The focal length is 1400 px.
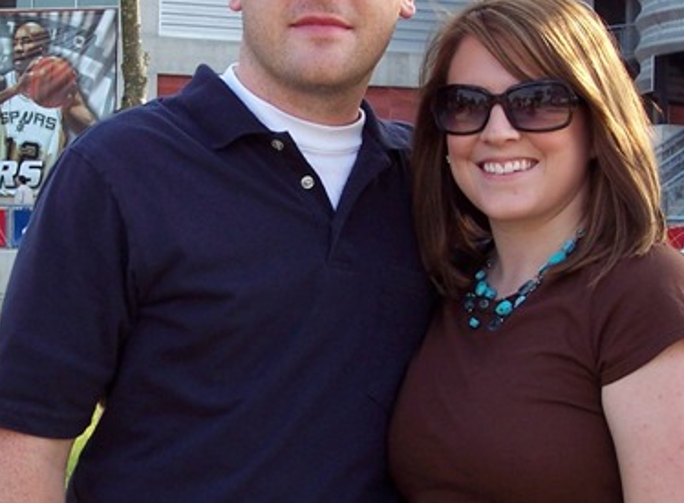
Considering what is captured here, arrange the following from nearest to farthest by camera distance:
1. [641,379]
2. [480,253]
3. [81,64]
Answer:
1. [641,379]
2. [480,253]
3. [81,64]

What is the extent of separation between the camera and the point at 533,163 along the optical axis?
2.37 metres

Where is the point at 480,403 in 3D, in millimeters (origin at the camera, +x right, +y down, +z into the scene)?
(218, 239, 2232)

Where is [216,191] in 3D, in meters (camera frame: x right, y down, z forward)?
(-0.20, -0.10, 2.29)

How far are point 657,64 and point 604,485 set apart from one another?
36.6 meters

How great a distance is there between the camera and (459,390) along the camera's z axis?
2.27 meters

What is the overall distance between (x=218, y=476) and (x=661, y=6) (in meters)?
35.1

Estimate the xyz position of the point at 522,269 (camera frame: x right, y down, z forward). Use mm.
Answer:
(306, 30, 2390)

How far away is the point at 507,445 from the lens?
85.9 inches

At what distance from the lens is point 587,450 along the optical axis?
2144mm

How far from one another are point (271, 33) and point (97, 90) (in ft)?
101

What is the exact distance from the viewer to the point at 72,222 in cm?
219

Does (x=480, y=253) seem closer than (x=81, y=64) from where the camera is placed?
Yes

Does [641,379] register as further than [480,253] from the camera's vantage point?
No

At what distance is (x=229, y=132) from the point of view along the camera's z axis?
7.71 feet

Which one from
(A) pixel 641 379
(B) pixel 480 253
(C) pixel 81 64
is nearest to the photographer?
(A) pixel 641 379

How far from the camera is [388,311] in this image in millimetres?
2400

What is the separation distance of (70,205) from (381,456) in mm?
658

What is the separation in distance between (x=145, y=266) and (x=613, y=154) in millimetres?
798

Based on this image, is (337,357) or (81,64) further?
(81,64)

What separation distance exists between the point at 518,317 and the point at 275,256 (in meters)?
0.40

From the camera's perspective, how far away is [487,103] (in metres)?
2.40

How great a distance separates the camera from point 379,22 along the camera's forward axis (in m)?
2.50
